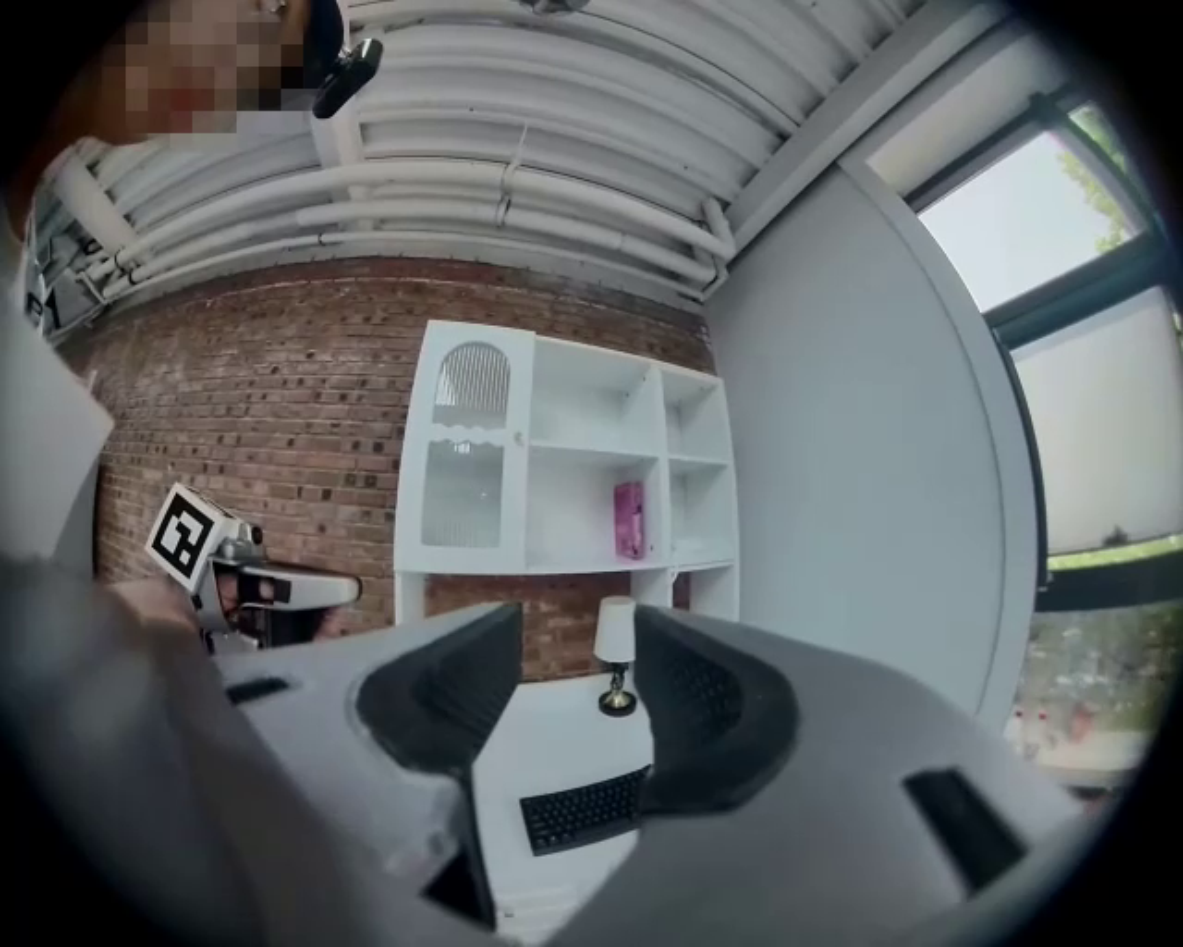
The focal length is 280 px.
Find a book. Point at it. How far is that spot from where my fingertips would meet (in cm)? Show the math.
Where the fingertips would meet: pixel (569, 604), depth ≈ 10.7 cm
Book: pixel (629, 522), depth ≈ 85.2 cm
Ahead = object depth − fingertip depth = 85.2 − 10.7 = 74.5 cm
Right of the fingertips ≈ 13.9 cm
Down from the fingertips ≈ 10.2 cm
Straight-line distance = √(ahead² + right² + down²) = √(74.5² + 13.9² + 10.2²) = 76.5 cm
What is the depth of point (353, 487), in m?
0.766
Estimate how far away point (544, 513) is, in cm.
90.3
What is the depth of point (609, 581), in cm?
98.3
